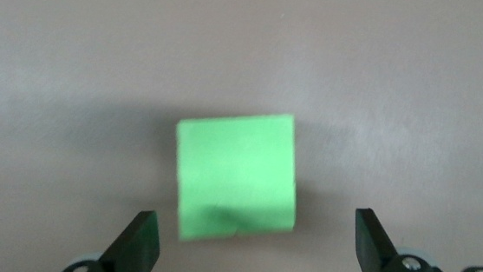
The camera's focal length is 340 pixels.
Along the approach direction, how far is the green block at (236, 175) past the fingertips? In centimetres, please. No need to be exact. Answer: I'd say 1 cm.
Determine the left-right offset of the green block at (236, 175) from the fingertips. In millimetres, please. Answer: From here, 11 mm left.
